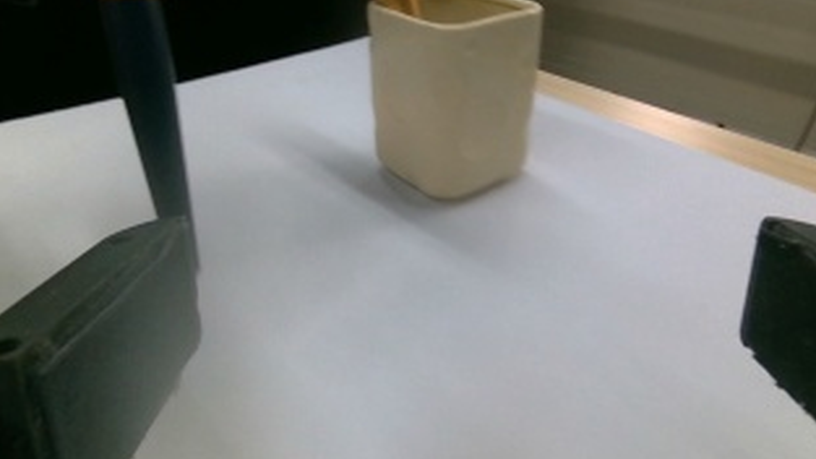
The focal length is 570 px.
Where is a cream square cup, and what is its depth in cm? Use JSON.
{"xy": [454, 56], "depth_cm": 28.9}
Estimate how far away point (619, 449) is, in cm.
20.1
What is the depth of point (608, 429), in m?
0.208
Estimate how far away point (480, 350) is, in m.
0.242
